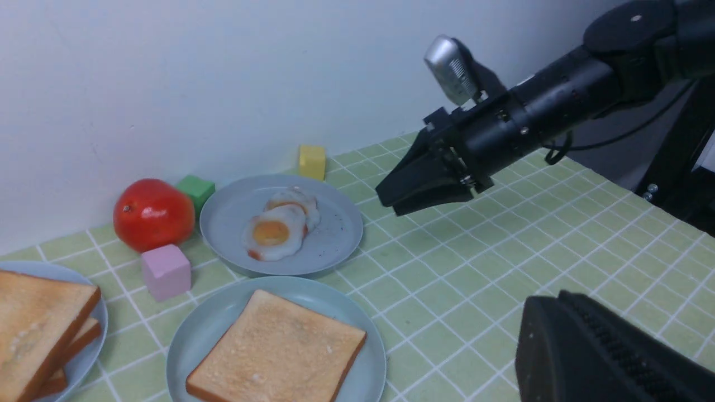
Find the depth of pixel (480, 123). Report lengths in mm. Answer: 417 mm from the camera.
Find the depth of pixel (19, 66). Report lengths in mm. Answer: 462 mm from the camera.
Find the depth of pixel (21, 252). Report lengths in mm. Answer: 548 mm from the camera.
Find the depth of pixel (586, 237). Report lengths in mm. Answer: 755 mm from the camera.
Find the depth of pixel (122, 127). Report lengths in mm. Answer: 555 mm from the camera.
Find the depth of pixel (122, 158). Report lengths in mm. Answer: 575 mm from the camera.
